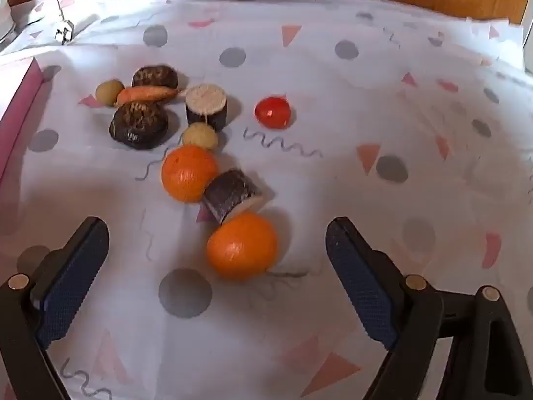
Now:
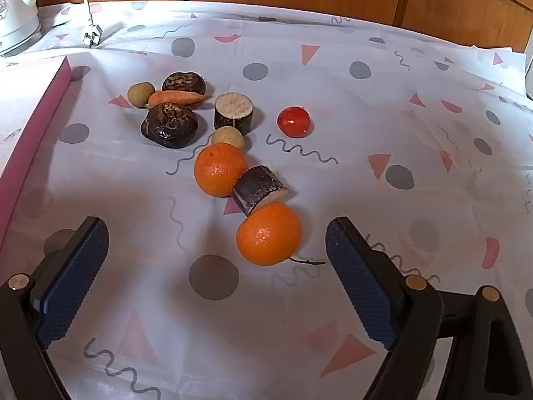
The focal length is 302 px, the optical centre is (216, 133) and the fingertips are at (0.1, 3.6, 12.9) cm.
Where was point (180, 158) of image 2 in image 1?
[150, 161]
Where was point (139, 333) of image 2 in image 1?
[112, 353]
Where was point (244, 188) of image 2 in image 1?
[214, 195]
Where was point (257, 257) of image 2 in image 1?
[229, 274]
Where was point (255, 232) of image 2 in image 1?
[223, 249]
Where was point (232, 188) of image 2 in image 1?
[202, 196]
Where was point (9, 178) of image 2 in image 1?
out of view
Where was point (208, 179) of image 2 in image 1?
[175, 187]
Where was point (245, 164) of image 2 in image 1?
[216, 168]
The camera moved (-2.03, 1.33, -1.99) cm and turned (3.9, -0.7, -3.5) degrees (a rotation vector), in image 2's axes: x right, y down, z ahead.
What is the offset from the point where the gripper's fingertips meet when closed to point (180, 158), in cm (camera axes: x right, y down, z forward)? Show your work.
Match in image 1: (150, 161)
Lens distortion: small
Corrected for the turn = (150, 161) rotated by (-3.9, 0.7, 3.5) degrees = (151, 178)
Parallax in x = 151 − 180 = -29 px
Pixels from centre = 151 − 216 = -65 px
Depth = (focal length × move right − pixels from centre × move ahead) / parallax = (302 × (-2.03) − (-65) × (-1.99)) / (-29) = (-613.06 − 129.35) / (-29) = -742.41 / (-29) = 25.6 cm
Right of the camera = (x − centre x) × depth / focal length = (180 − 216) × 25.6 / 302 = -3.1 cm
Down from the camera = (y − centre y) × depth / focal length = (158 − 133) × 25.6 / 302 = 2.1 cm
From the fingertips = (right, down, depth) − fingertips = (-3.1, 2.1, 25.6) − (0.1, 3.6, 12.9) = (-3.2, -1.5, 12.7) cm
Between the fingers? no
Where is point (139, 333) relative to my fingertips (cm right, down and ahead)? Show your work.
Match in image 1: (112, 353)
Lens distortion: too large to triangulate
Depth by eye ≈ 13.8 cm
Right of the camera ≈ -4.3 cm
Down from the camera ≈ 11.2 cm
From the fingertips = (right, down, depth) − fingertips = (-4.3, 11.2, 13.8) − (0.1, 3.6, 12.9) = (-4.4, 7.6, 0.9) cm
Between the fingers? no
